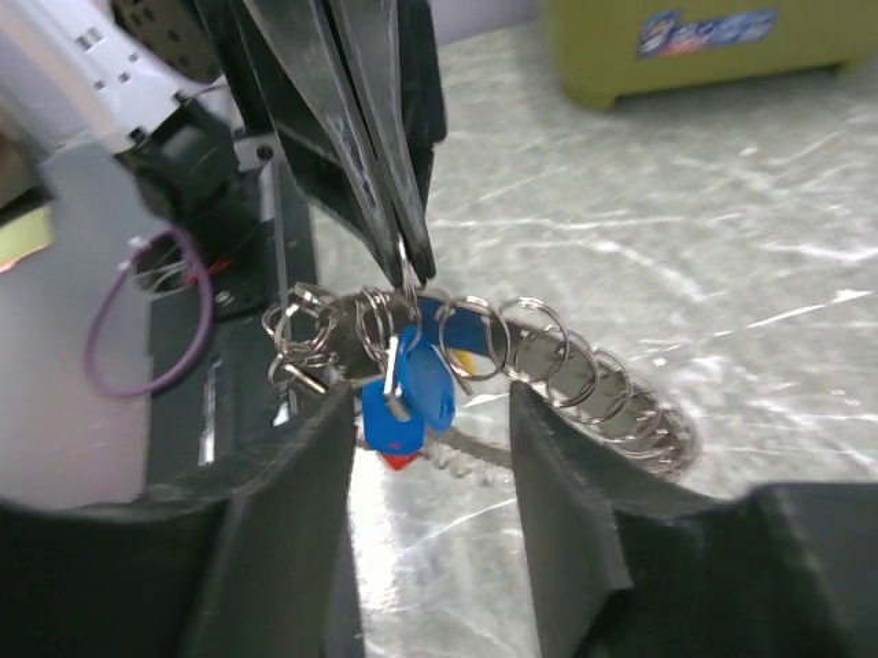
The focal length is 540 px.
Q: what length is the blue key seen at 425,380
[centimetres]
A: 3.3
